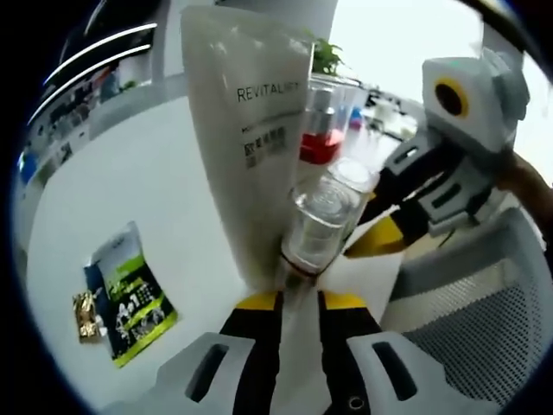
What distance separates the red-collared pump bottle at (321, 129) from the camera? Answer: 3.6 inches or so.
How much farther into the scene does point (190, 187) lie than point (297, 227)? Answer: Looks like 6.4 inches.
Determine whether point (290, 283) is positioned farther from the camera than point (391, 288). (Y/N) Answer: N.
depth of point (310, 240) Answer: 3.2 inches from the camera.
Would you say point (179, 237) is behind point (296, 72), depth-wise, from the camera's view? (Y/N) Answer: Y.
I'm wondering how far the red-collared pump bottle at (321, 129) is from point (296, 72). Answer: Roughly 1.7 inches in a straight line.
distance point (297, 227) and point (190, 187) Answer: approx 9.1 inches
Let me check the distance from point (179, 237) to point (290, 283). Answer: 6.0 inches
